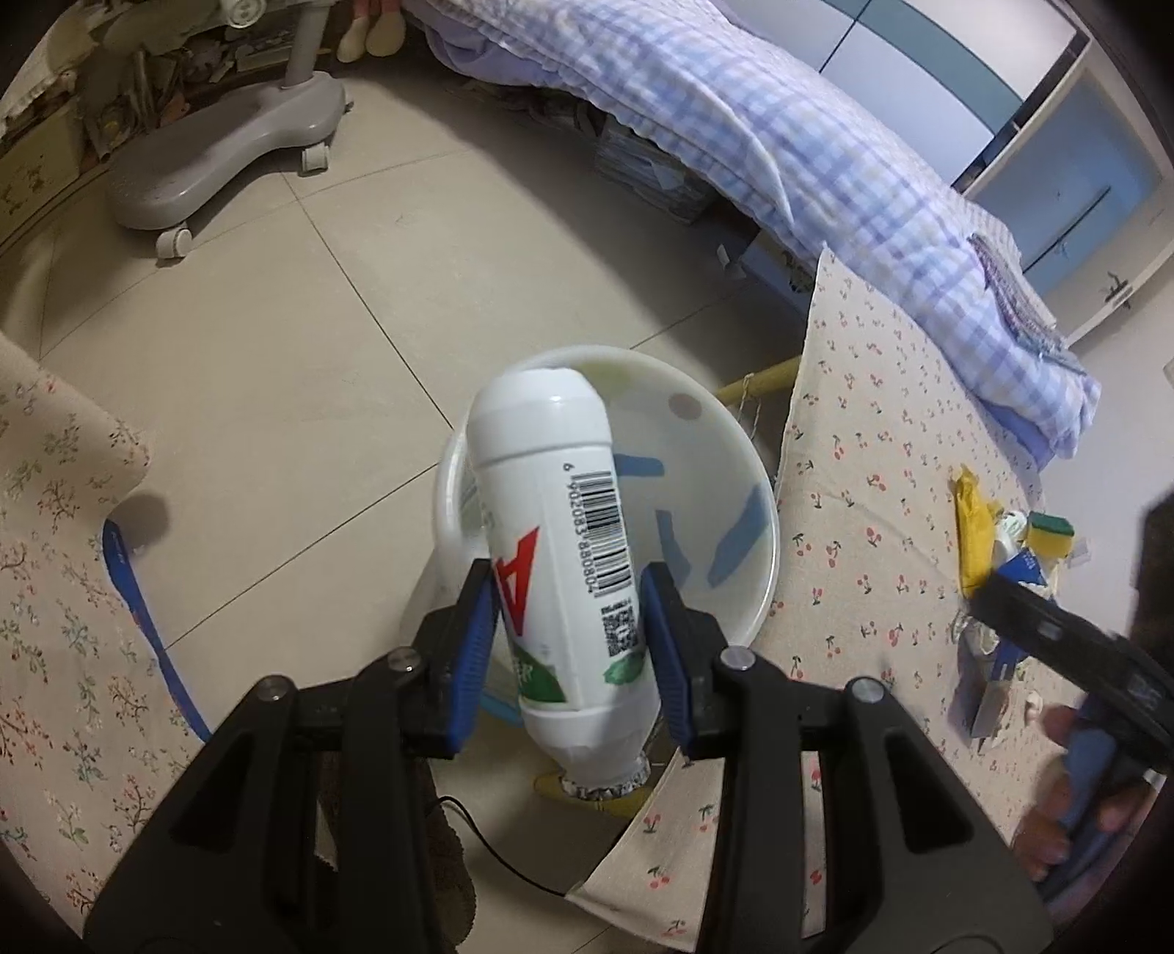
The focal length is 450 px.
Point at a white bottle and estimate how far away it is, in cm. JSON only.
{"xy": [540, 432], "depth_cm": 9.9}
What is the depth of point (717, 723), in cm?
6.3
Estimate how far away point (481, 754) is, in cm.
39.6
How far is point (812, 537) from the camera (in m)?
0.233
